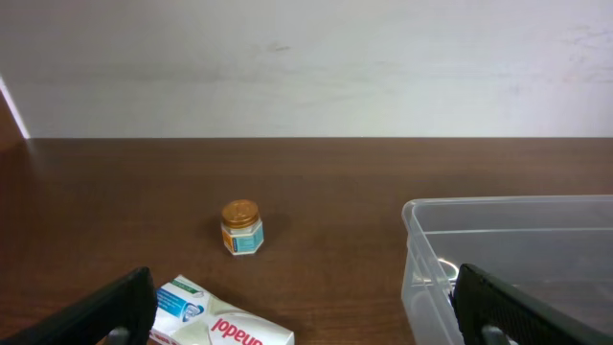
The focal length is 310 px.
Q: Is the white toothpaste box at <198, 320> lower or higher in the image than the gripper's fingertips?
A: lower
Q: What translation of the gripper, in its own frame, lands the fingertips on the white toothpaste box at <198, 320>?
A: left 3.3 inches; down 5.3 inches; forward 3.7 inches
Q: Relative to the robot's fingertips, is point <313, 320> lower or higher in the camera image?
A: lower
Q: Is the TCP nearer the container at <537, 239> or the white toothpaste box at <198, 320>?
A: the white toothpaste box
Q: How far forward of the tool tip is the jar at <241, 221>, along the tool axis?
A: 7.8 inches
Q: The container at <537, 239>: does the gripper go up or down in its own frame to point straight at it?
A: down
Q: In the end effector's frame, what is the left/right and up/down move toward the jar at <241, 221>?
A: left 2.7 inches; down 4.5 inches
